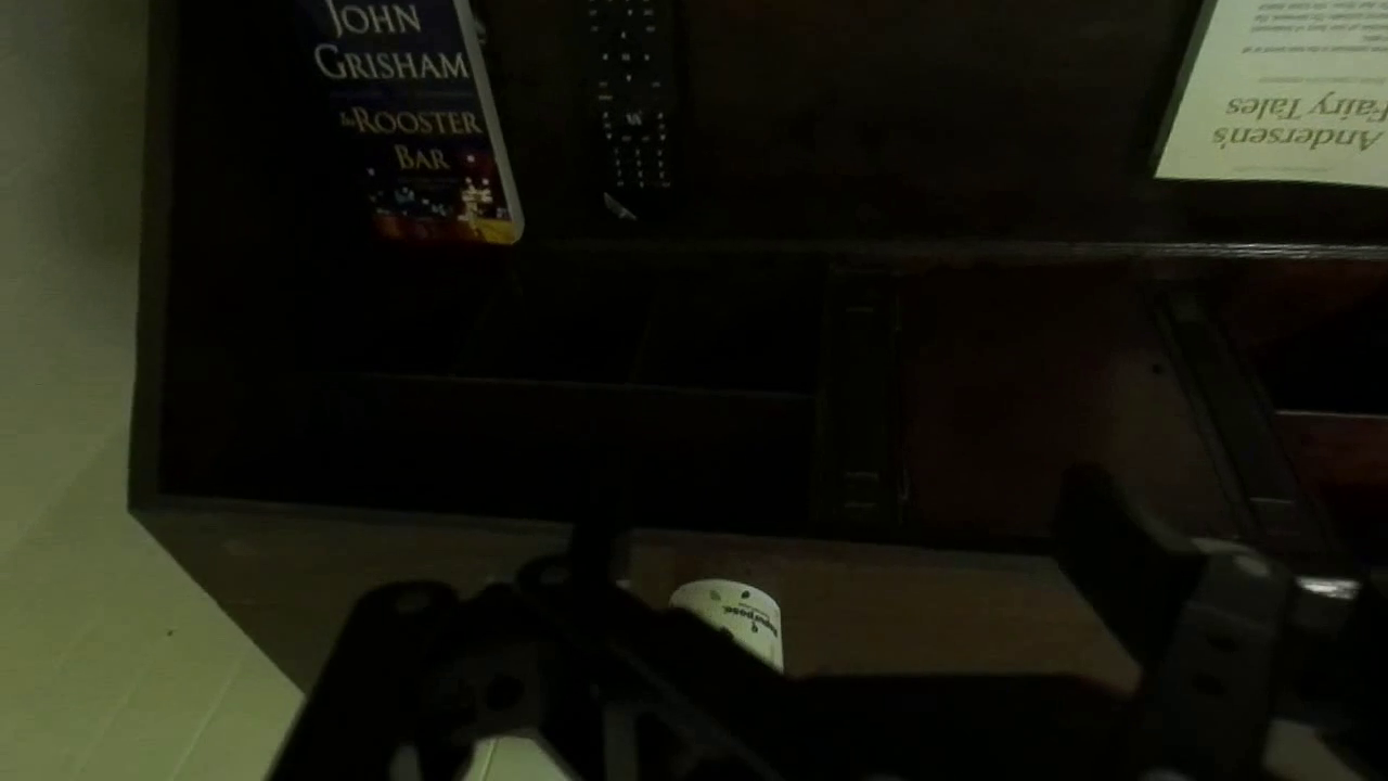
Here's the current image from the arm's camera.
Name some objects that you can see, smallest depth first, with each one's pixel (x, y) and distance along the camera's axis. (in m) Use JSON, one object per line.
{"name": "cream book", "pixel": [1277, 90], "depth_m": 0.420}
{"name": "black remote control", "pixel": [633, 88], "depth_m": 0.466}
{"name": "dark blue paperback book", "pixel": [407, 87], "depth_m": 0.485}

